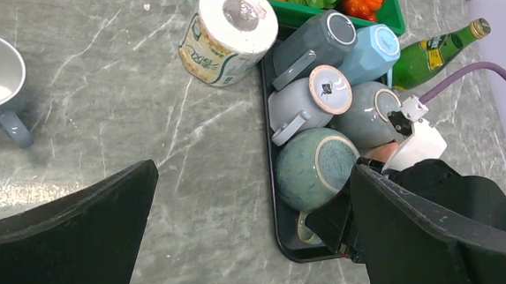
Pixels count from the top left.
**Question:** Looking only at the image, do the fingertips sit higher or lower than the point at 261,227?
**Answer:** Higher.

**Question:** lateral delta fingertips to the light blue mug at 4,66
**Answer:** Left: 239 mm.

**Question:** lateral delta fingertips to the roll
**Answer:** Left: 35 mm.

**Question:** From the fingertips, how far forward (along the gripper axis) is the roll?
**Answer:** About 253 mm.

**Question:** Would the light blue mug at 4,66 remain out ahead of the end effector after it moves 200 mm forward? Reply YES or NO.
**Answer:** NO.

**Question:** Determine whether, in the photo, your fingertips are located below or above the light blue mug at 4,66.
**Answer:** Below.

